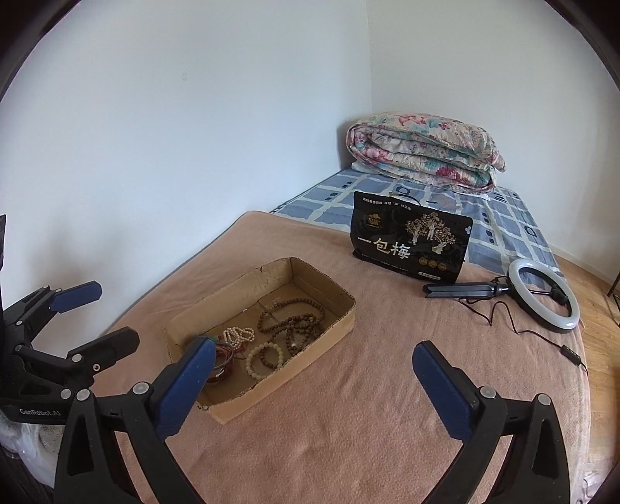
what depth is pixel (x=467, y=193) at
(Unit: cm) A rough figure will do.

It's 87 centimeters away.

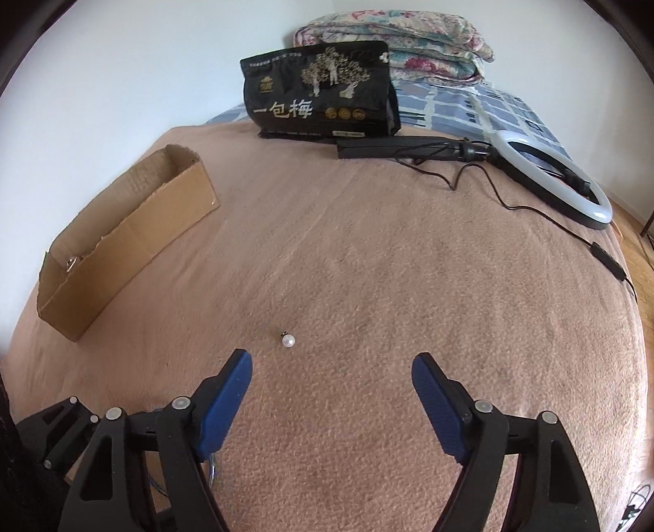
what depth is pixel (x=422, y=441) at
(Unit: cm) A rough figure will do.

It's 11 centimeters away.

